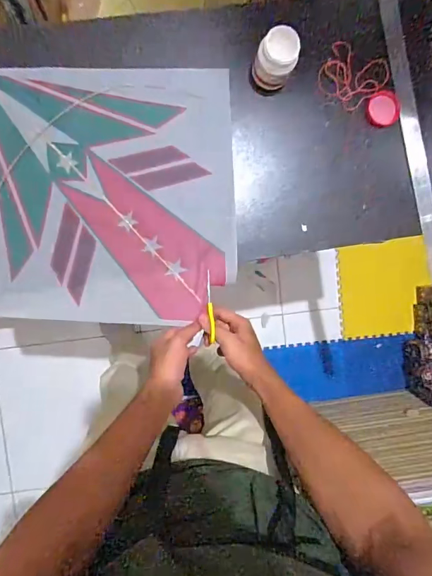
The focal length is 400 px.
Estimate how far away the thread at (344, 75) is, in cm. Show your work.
Edge pixels: (327, 59), (386, 88)
True size ~ 10.7 cm
Size in pixels = sqrt((386 - 327)**2 + (88 - 59)**2) = 66 px
Distance = focal length * true size / size in pixels = 400 * 10.7 / 66 = 64.8 cm
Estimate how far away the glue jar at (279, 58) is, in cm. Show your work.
Edge pixels: (288, 25), (265, 90)
True size ~ 10.4 cm
Size in pixels = sqrt((288 - 265)**2 + (90 - 25)**2) = 69 px
Distance = focal length * true size / size in pixels = 400 * 10.4 / 69 = 60.3 cm
